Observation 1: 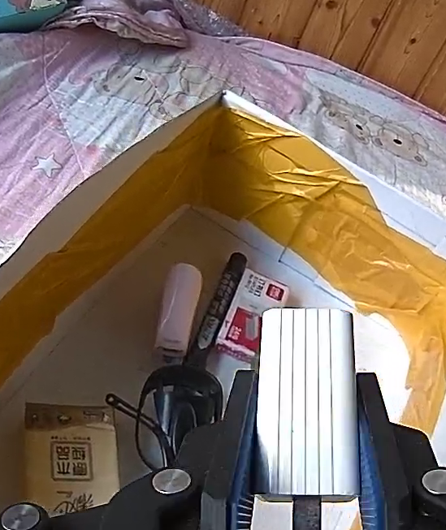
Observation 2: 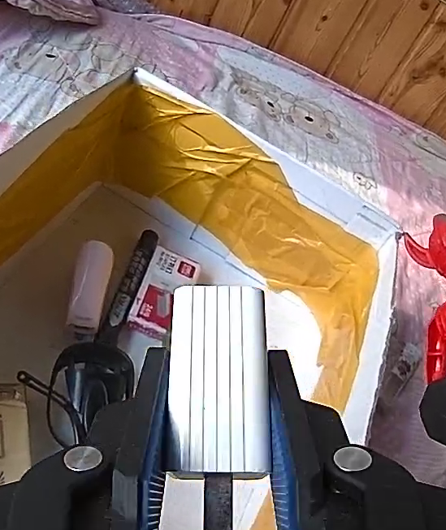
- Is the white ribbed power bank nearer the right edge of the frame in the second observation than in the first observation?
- No.
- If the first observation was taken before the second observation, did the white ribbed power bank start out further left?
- No.
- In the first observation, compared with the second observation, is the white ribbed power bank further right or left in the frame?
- Right.
